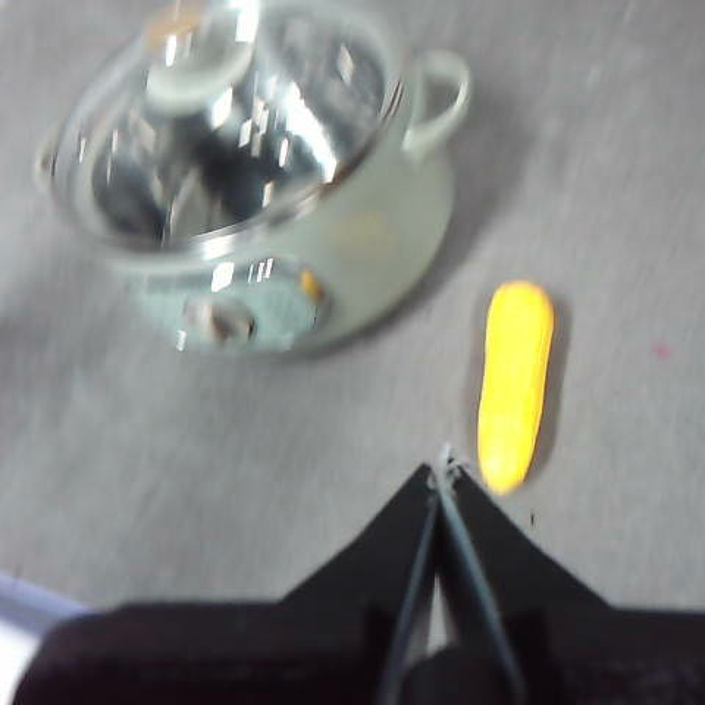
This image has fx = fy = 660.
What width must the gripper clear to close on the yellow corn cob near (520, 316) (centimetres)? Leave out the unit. 3.6
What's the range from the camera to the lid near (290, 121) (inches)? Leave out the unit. 18.7
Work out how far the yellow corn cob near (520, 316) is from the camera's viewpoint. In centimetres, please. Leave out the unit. 40.9
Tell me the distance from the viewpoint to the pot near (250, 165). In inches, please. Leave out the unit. 19.3
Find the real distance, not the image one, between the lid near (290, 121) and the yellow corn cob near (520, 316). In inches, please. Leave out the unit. 8.8
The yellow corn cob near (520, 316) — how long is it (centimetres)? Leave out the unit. 13.2
